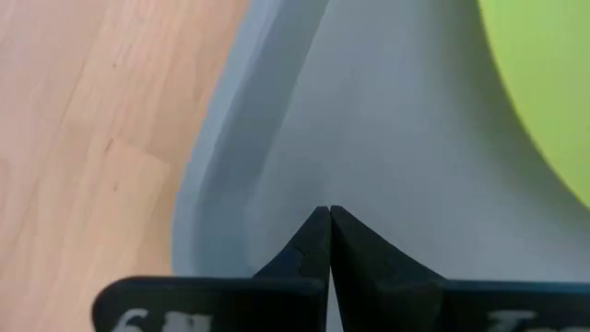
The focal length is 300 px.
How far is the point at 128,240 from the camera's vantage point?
0.120 m

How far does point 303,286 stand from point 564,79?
121 millimetres

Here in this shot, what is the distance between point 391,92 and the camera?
0.379ft

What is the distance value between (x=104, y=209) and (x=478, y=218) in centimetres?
15.1

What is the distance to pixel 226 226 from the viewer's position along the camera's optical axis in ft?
0.390

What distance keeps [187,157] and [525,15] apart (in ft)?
0.440

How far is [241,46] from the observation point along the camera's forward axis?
10.9 centimetres

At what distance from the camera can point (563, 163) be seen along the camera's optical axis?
0.350ft

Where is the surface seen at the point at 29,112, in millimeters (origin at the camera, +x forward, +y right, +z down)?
(118, -107, -22)

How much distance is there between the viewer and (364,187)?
4.65 inches

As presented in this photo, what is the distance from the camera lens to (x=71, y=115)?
11.8 cm

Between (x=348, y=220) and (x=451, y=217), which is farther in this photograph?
(x=451, y=217)

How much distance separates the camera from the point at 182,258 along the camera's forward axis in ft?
0.383

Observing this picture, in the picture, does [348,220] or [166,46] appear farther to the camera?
[166,46]

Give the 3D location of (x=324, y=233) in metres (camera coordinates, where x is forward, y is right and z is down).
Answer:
(0.082, 0.007, 0.018)

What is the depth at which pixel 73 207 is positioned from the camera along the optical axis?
119 millimetres

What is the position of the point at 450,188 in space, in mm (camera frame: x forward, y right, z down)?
(119, 61, 8)

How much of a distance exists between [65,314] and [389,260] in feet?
0.437

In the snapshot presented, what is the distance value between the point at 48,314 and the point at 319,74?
146mm

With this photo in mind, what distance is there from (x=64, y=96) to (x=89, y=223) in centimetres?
5.2

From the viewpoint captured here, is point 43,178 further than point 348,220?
Yes
